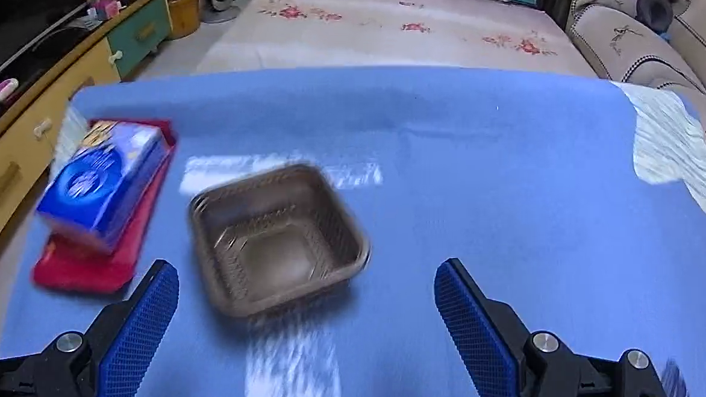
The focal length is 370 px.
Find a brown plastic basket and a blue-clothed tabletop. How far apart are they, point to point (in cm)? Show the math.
Brown plastic basket: pixel (279, 237), depth ≈ 18.8 cm
Blue-clothed tabletop: pixel (486, 184), depth ≈ 20.8 cm
Gap across the image ≈ 12.8 cm
Depth gap = 20.8 - 18.8 = 2.0 cm
Straight-line distance = √(gap across the image² + depth gap²) = √(12.8² + 2.0²) = 13.0 cm
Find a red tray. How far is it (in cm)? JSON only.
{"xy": [88, 267], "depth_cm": 17.3}
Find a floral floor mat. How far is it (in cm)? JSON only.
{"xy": [396, 27], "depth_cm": 158.3}
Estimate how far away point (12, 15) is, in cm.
108.4
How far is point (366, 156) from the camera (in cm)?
22.5
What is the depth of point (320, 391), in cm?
13.7
